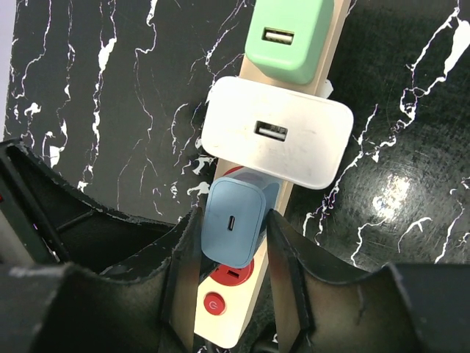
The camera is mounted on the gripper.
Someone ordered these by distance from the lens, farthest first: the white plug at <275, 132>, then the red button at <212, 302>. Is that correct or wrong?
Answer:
wrong
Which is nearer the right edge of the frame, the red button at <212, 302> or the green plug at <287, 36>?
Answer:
the green plug
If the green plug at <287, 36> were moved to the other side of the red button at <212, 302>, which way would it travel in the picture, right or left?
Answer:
left
